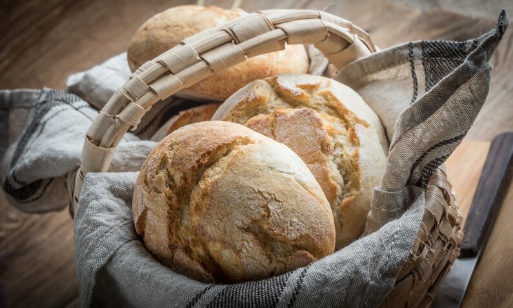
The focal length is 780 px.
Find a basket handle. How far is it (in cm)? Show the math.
Position in the image: (211, 61)
Edge pixels: (88, 131), (333, 15)
Apparent size = sqrt((333 - 88)^2 + (131 - 15)^2) = 271 px
Actual size ≈ 18.0 cm
Depth = focal length * actual size / apparent size = 780 * 18.0 / 271 = 51.8 cm
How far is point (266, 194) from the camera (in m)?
0.45
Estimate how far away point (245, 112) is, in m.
0.54
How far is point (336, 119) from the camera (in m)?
0.53
